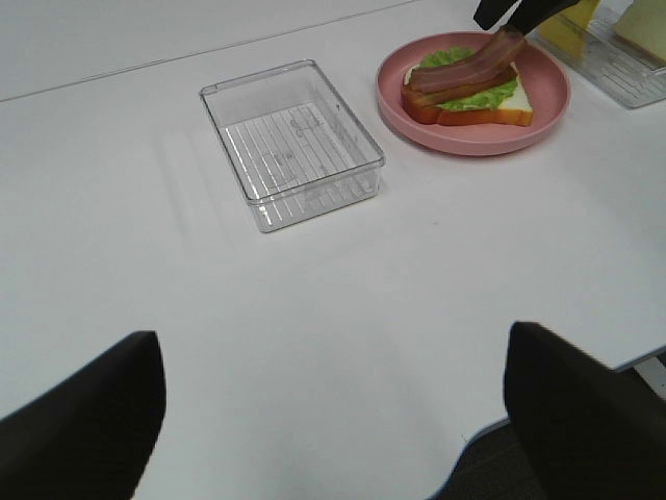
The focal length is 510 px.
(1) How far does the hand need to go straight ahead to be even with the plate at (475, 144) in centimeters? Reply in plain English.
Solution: About 40.4 cm along the axis.
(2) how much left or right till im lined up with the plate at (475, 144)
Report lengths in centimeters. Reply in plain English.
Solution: Looks like 14.9 cm to the right.
